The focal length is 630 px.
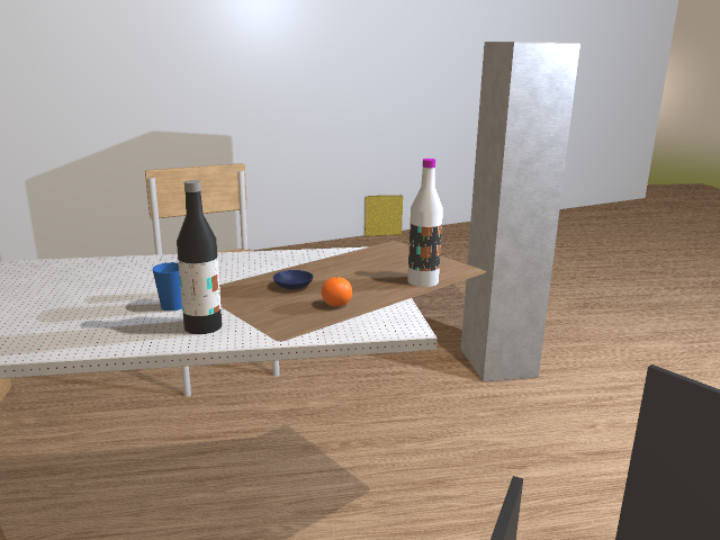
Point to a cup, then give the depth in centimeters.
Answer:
(168, 286), 134.7 centimeters

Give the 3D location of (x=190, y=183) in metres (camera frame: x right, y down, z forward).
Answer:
(-0.317, -0.161, 1.188)

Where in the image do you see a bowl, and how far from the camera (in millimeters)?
(293,279), 1548 millimeters

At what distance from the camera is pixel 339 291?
137.4 cm

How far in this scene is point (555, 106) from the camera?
235.1cm

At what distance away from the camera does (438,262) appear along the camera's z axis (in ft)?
5.014

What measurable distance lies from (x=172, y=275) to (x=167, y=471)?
105.6 centimetres

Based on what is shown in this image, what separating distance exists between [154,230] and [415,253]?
154.5 cm

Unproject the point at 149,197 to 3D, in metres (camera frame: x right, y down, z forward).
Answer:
(-0.877, -0.302, 2.639)

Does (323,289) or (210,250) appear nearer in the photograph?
(210,250)

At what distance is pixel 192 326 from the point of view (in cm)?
126.5

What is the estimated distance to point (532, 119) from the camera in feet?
7.724

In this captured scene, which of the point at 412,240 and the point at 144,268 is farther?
the point at 144,268

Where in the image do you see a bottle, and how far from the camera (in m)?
(425, 231), 1.484 m

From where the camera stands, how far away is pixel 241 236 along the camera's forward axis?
287.8cm

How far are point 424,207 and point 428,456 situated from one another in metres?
1.099

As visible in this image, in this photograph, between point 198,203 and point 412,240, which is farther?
point 412,240

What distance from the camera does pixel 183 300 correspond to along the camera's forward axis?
49.46 inches

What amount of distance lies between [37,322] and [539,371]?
2.115 meters

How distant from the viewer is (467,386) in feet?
8.782
